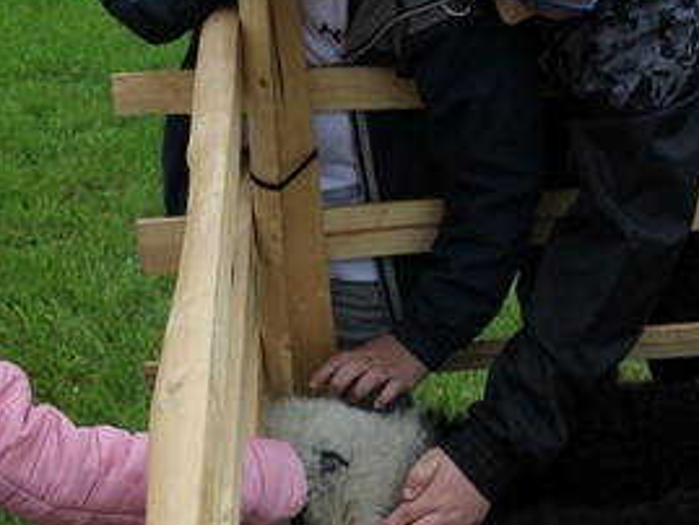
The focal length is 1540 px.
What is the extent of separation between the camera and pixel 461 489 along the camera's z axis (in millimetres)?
2531

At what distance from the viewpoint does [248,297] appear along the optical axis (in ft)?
8.24

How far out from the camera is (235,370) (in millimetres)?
2080

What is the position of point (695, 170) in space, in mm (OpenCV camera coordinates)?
(552, -148, 2514)

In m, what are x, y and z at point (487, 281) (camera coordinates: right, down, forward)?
(0.23, 0.03, 2.64)

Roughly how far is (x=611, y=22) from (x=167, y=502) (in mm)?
1315

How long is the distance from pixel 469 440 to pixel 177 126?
2.97ft

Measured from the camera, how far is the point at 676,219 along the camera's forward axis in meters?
2.53

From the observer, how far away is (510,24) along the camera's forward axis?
2452mm

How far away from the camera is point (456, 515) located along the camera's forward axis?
2.52m

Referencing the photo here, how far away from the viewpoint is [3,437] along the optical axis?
1.99 meters

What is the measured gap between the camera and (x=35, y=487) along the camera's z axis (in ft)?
6.58

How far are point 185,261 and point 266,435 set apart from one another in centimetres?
84

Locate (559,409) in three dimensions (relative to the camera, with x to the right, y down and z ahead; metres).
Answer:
(0.34, 0.24, 2.57)

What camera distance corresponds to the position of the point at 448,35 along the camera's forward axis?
2.47 meters

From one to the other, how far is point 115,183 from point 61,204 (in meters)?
0.25

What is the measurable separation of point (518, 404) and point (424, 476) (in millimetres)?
195

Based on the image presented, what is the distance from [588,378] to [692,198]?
34 centimetres
